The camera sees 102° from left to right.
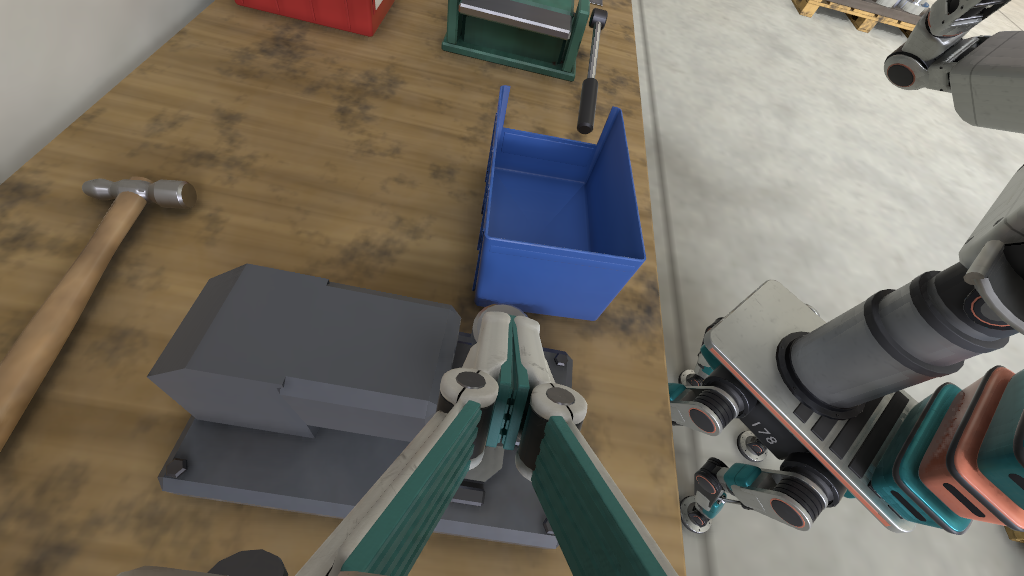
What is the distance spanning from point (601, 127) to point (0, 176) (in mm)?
788

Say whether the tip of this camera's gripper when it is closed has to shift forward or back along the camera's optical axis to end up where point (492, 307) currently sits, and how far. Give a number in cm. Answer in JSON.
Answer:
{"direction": "forward", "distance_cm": 5.0}

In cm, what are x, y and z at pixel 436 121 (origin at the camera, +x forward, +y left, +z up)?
(62.6, 11.3, 25.0)

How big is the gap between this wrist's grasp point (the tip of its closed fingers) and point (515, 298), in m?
0.276

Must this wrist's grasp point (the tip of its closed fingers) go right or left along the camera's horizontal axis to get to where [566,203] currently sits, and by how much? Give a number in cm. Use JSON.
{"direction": "right", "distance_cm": 7.7}

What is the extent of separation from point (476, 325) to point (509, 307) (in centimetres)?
2.1

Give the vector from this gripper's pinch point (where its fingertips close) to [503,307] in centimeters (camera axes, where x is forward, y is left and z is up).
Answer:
(5.1, 0.2, 1.7)

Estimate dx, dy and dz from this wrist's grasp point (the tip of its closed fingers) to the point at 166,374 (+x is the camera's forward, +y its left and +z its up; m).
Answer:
(0.063, 0.191, -0.021)

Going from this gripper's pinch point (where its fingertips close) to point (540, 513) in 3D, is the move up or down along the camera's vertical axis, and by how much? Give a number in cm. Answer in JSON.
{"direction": "down", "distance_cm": 15.1}

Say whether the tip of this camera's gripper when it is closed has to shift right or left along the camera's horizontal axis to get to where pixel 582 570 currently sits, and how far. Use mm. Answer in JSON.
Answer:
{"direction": "right", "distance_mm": 18}

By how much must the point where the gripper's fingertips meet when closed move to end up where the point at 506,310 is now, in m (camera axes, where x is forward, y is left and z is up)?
(0.051, 0.001, 0.016)

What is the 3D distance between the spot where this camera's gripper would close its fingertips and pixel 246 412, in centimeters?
22.1

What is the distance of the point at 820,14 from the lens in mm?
3689

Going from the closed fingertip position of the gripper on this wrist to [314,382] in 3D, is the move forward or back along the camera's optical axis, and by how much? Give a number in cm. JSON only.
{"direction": "forward", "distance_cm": 5.8}

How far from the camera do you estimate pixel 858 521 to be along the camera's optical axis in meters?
1.310

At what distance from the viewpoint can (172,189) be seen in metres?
0.444

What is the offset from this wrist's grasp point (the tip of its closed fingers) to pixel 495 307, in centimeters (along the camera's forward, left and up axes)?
(5.0, 0.7, 1.7)

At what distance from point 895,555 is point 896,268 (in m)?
1.349

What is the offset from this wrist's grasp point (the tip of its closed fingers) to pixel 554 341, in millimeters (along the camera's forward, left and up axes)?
(291, -49, -32)

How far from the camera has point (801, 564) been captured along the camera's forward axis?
121.2cm
